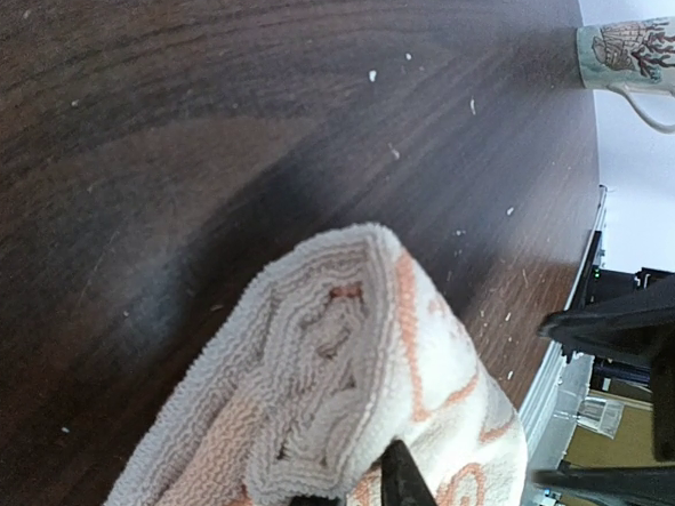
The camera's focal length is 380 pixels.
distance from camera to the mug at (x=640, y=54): 26.8 cm.
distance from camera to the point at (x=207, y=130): 7.4 cm.
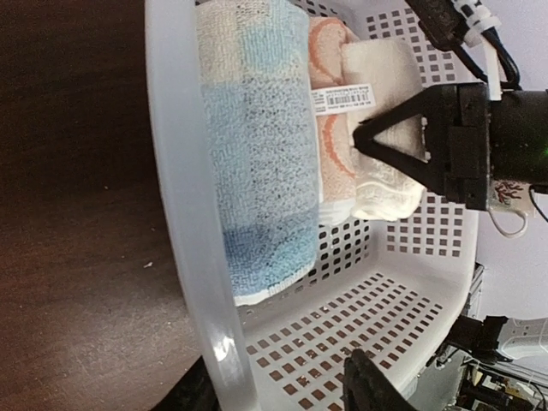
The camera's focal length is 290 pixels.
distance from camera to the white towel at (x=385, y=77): 17.5 cm.
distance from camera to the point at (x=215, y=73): 10.8 cm.
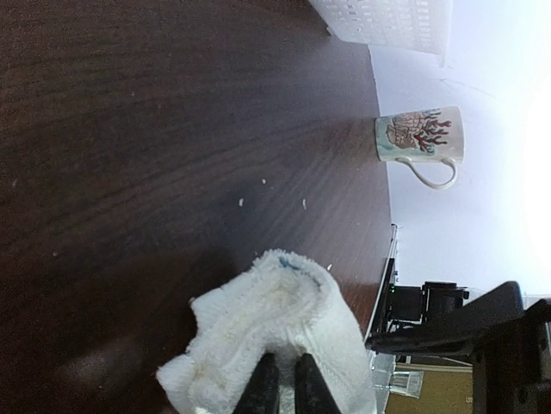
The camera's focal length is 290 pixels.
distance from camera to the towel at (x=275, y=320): 9.0 cm.
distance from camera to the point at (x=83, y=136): 6.2 cm.
